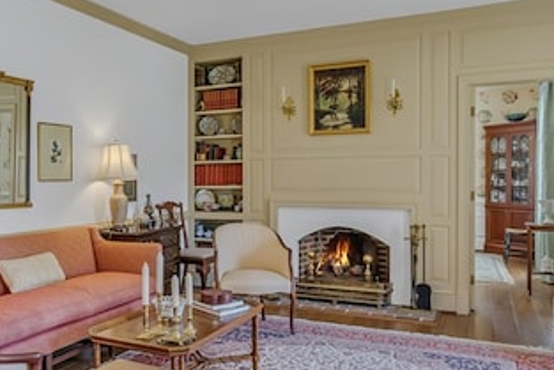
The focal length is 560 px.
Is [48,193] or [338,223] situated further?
[338,223]

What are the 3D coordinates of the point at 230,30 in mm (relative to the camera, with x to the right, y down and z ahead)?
(-517, -1651, 6031)

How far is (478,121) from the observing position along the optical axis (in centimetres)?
1020

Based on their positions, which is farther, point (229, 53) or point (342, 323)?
point (229, 53)

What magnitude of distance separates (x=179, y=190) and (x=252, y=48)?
180cm

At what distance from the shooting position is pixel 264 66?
6.31 m

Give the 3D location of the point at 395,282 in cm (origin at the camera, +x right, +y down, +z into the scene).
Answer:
(115, 98, 579)

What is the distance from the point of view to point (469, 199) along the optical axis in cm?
563

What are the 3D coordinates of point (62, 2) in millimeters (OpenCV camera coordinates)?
(-1805, -1535, 4515)

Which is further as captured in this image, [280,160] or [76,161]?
[280,160]

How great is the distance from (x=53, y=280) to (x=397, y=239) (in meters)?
3.43

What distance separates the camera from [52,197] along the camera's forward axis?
4.43 metres

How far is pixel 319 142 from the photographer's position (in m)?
6.12

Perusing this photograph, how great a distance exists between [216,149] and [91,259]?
8.32 ft

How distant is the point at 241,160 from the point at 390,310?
2.29m

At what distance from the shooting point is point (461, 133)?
562 cm

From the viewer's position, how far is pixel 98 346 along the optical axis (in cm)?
297

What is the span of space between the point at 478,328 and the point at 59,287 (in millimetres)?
3531

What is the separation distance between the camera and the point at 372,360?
402cm

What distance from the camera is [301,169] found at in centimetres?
618

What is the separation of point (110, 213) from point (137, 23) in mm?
1953
